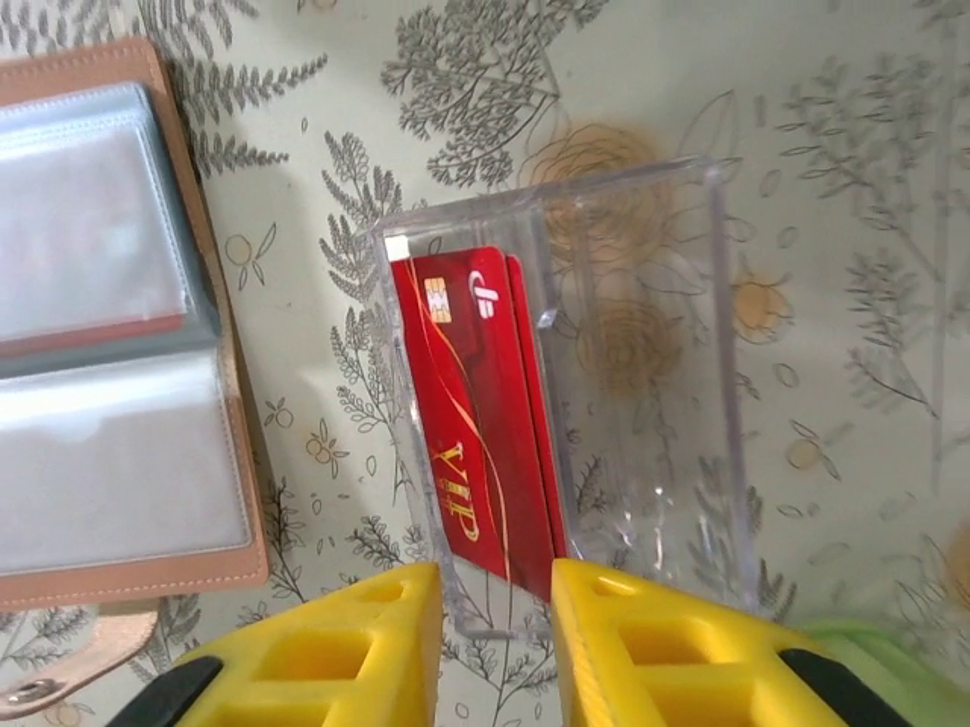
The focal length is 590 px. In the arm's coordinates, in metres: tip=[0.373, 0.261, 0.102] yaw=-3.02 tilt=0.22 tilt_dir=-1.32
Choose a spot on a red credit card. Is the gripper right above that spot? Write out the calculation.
Red credit card: at (463, 340)
Where the gripper would land: (499, 469)
Offset right in the image ≈ -0.008 m
Offset up in the image ≈ 0.030 m
Image right, in the arm's axes = (cos(yaw), sin(yaw)) = (cos(-3.02), sin(-3.02)) = (-0.993, -0.121)
Image up, in the arm's axes = (-sin(yaw), cos(yaw)) = (0.121, -0.993)
Move = offset right × image right + offset up × image up = -0.008 × (-0.993, -0.121) + 0.030 × (0.121, -0.993) = (0.012, -0.029) m
Goal = tip + move = (0.373, 0.261) + (0.012, -0.029) = (0.385, 0.232) m
Length of the move = √(0.012² + (-0.029)²) = 0.031 m
Lined up (within 0.02 m)? 0.031 ≥ 0.02, so no
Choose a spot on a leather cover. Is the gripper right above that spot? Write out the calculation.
Leather cover: at (126, 61)
Where the gripper would land: (499, 469)
Offset right in the image ≈ -0.099 m
Offset up in the image ≈ 0.102 m
Image right, in the arm's axes = (cos(yaw), sin(yaw)) = (cos(-3.02), sin(-3.02)) = (-0.993, -0.121)
Image up, in the arm's axes = (-sin(yaw), cos(yaw)) = (0.121, -0.993)
Move = offset right × image right + offset up × image up = -0.099 × (-0.993, -0.121) + 0.102 × (0.121, -0.993) = (0.111, -0.089) m
Goal = tip + move = (0.373, 0.261) + (0.111, -0.089) = (0.484, 0.172) m
Length of the move = √(0.111² + (-0.089)²) = 0.142 m
Lined up (within 0.02 m)? 0.142 ≥ 0.02, so no
